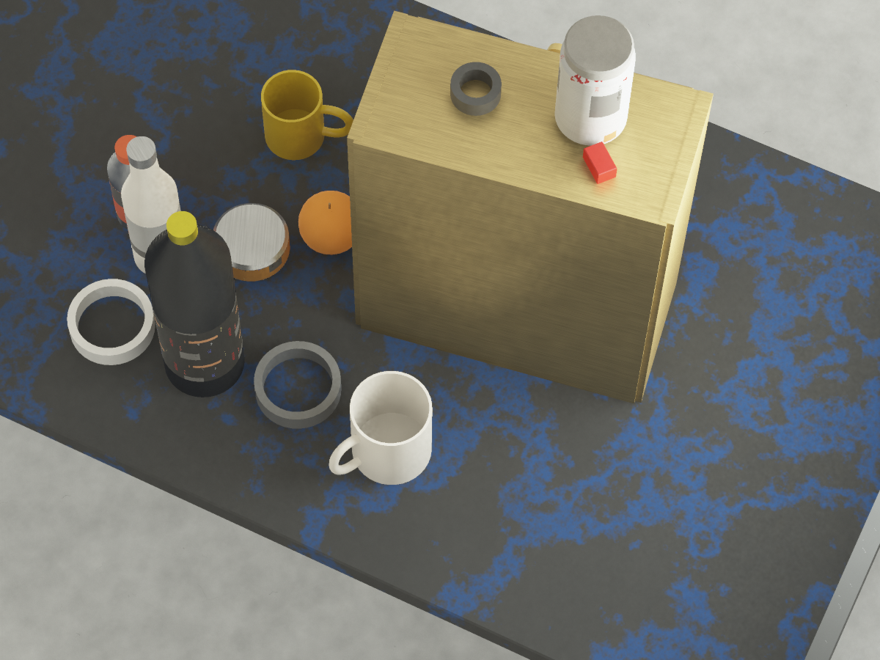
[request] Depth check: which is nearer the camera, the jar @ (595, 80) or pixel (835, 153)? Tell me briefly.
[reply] Closer: the jar @ (595, 80)
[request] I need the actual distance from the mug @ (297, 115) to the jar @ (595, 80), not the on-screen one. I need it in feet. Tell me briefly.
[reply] Somewhere around 2 ft.
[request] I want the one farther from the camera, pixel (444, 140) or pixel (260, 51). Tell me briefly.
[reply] Pixel (260, 51) is more distant.
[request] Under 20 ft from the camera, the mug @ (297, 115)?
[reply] Yes
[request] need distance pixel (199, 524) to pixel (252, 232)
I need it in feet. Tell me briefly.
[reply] Close to 3 ft.
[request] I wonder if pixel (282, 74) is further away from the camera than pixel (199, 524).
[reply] No
